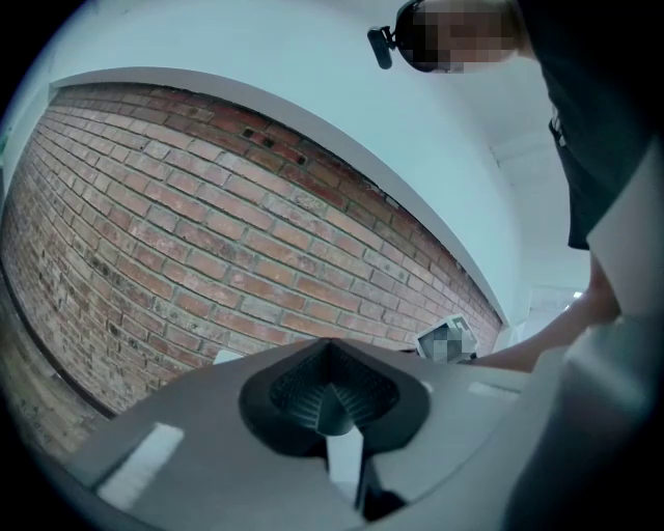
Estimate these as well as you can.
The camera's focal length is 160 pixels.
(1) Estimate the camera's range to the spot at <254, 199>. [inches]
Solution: 15.4 inches
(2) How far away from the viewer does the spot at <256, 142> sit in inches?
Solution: 14.8 inches
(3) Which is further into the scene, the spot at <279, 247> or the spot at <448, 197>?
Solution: the spot at <448, 197>
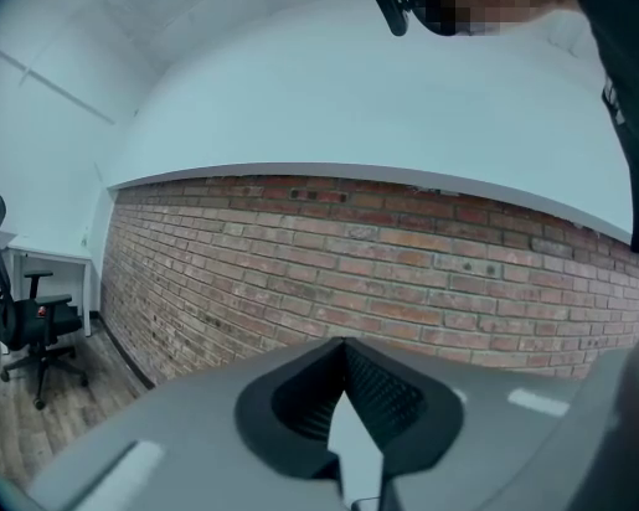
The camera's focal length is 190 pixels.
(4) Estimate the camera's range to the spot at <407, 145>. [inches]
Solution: 17.2 inches
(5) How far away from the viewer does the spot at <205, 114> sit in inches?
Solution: 30.5 inches
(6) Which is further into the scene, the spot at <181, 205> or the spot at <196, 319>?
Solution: the spot at <181, 205>
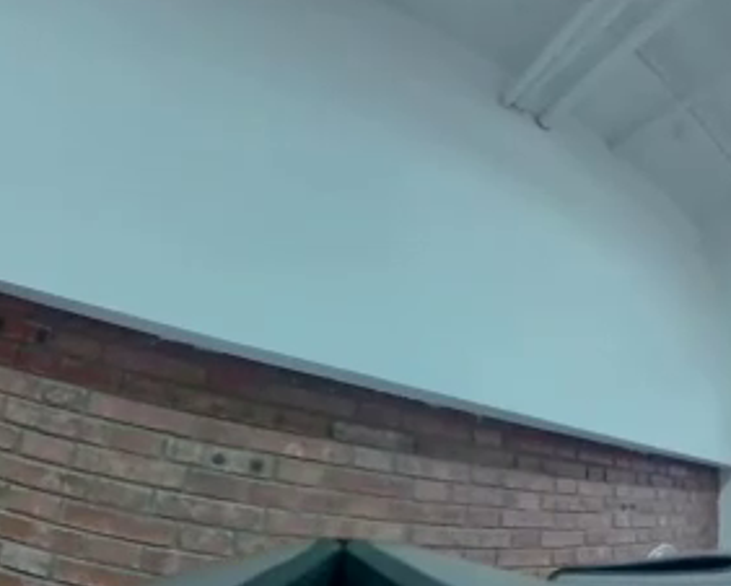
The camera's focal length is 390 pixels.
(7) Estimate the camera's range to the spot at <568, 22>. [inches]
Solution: 50.0 inches
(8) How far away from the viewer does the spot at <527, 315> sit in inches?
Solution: 43.7 inches
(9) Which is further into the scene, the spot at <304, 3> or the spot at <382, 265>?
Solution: the spot at <304, 3>
